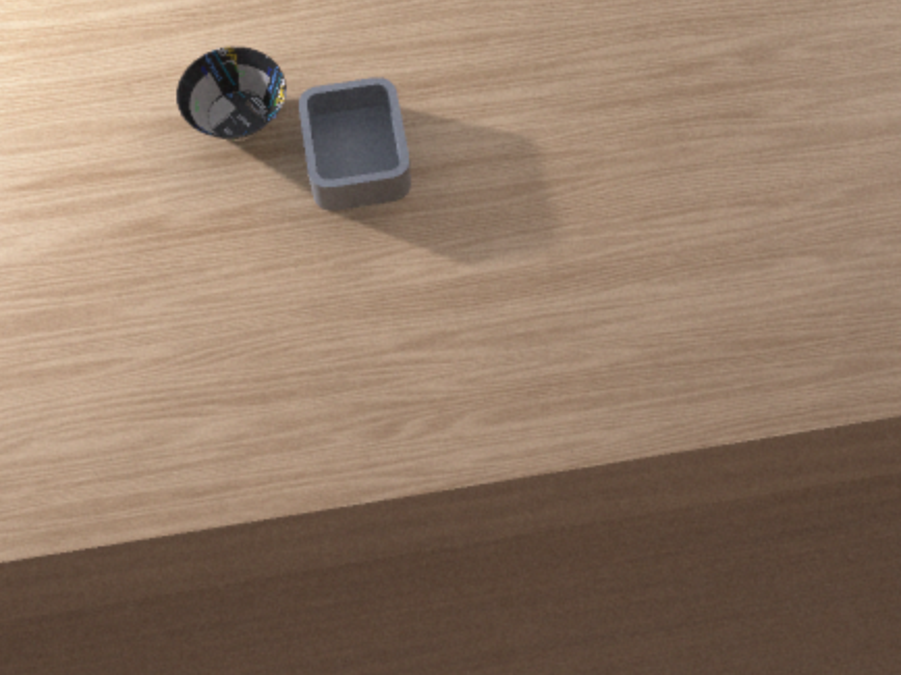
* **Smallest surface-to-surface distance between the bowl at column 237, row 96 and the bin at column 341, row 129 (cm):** 1.2
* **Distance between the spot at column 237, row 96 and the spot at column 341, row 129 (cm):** 10.1
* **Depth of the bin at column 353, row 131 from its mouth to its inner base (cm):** 3.4
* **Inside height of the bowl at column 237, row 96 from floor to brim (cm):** 3.8
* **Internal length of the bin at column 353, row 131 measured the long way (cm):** 8.7
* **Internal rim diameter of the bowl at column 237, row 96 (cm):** 9.1
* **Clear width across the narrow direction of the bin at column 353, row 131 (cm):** 7.0
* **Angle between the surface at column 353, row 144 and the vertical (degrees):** 90
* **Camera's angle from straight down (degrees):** 23
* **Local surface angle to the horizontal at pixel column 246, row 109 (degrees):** 0
